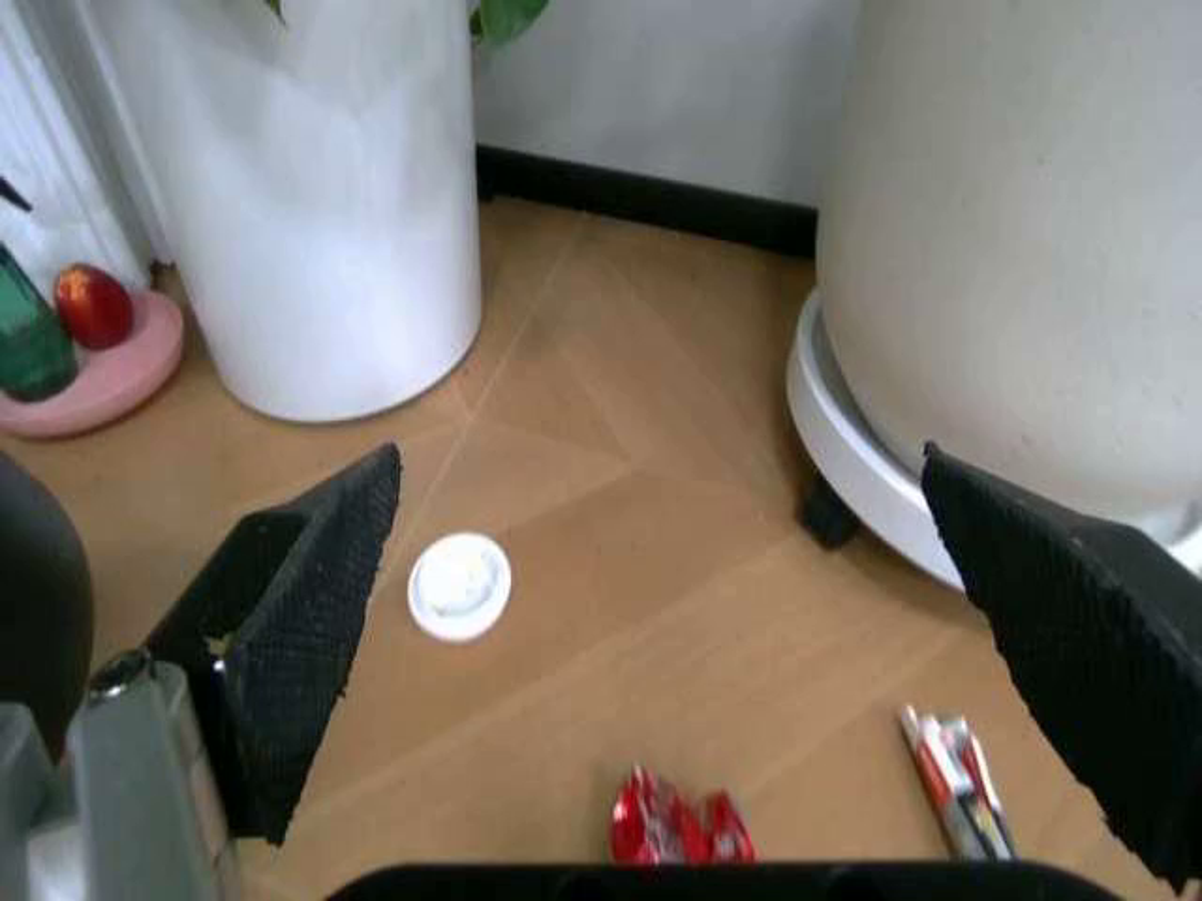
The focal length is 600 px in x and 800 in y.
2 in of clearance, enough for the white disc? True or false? false
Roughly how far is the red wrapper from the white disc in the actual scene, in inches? 10.0 in
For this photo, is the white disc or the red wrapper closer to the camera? the red wrapper
